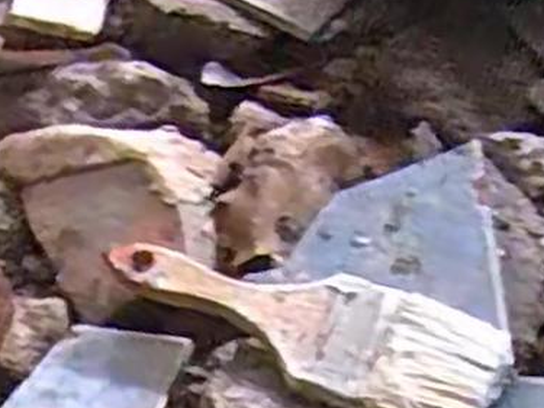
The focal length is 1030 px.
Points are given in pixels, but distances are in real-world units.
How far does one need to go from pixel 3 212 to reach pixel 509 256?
0.900 feet

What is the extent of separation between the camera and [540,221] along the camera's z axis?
1.706 ft

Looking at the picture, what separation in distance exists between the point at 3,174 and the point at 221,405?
8.08 inches

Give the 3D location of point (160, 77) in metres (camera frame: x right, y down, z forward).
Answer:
(-0.063, -0.072, 0.606)

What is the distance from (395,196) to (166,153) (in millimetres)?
128

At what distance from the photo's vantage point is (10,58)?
0.640 m

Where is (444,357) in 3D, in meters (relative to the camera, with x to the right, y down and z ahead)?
(0.077, 0.069, 0.454)

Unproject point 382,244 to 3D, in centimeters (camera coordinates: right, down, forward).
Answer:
(5.6, 2.0, 51.6)

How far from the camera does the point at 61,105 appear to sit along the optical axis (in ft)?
2.019

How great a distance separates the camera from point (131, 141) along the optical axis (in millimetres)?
578

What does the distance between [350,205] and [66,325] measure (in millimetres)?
156

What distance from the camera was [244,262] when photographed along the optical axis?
1.758 ft

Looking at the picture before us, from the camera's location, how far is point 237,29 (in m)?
0.660

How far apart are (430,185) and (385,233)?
3.4 centimetres

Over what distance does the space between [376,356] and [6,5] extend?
1.193 feet

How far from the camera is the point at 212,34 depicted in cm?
65.7

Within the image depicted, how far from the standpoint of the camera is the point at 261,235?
0.537m

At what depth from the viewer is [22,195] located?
58.1 centimetres
